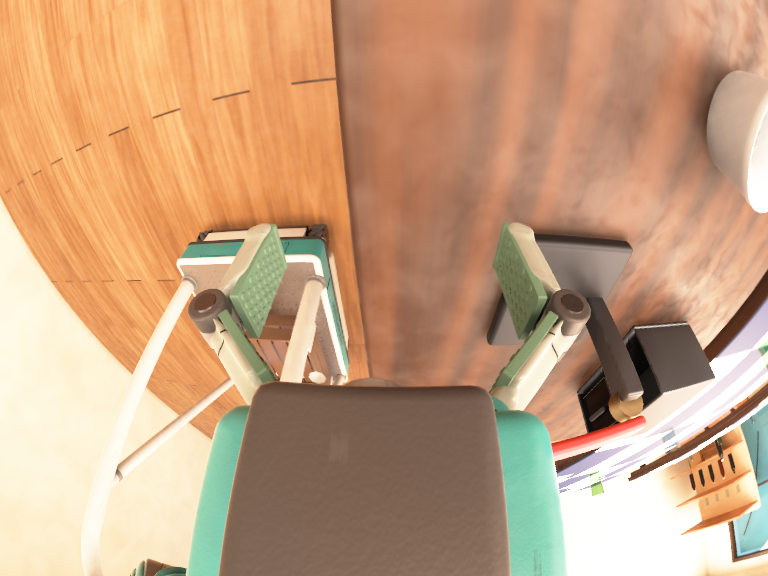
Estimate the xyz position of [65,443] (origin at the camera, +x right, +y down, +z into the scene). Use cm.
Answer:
(-264.6, 129.2, 138.2)

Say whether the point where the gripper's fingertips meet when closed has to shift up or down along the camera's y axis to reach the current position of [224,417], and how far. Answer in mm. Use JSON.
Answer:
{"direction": "down", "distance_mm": 47}

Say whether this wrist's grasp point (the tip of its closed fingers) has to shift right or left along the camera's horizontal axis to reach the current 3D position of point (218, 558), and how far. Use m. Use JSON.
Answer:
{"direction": "left", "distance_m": 0.030}

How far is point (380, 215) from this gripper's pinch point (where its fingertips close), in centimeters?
8.3

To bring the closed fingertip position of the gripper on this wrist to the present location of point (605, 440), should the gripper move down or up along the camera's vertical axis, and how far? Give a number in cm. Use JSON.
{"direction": "down", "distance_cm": 11.8}

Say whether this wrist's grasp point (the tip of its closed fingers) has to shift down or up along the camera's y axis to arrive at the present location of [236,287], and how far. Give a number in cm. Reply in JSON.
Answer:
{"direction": "down", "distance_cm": 2.0}

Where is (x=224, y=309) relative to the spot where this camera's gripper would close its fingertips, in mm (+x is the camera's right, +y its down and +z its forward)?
(-55, 27, -40)

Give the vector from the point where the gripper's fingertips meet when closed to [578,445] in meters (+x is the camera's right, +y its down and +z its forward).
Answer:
(0.118, 0.117, 0.015)

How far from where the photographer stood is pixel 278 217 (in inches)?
44.20

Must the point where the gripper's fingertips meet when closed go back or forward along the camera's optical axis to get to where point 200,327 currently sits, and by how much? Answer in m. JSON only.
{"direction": "back", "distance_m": 0.043}

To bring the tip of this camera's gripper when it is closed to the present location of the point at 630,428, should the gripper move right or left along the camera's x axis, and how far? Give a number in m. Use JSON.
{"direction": "right", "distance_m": 0.165}

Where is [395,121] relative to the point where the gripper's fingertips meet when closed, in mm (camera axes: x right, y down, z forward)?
(4, -77, 30)

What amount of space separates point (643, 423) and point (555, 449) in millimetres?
78

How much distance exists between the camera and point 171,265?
1.315 metres

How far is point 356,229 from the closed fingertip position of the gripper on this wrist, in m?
0.093

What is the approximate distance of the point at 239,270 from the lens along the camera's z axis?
10.5 centimetres

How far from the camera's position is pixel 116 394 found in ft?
7.023

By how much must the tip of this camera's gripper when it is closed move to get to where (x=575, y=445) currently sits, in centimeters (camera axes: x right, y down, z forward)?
(11.6, 11.7, 1.6)
